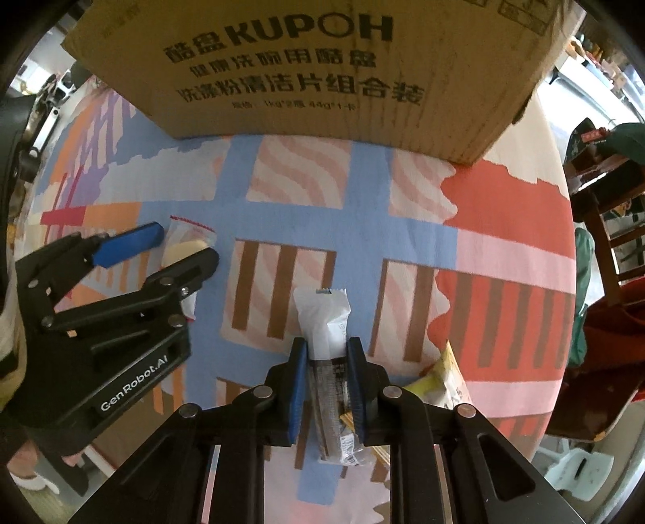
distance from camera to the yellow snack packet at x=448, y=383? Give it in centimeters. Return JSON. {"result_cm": 10.0}
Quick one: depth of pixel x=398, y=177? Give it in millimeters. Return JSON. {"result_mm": 134}
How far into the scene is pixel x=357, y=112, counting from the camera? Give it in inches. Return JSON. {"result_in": 4.2}
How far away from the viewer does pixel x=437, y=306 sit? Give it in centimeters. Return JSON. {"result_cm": 12.5}
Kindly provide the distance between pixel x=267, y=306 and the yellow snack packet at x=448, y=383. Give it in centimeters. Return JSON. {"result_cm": 10.3}
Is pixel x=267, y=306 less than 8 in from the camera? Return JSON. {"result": true}
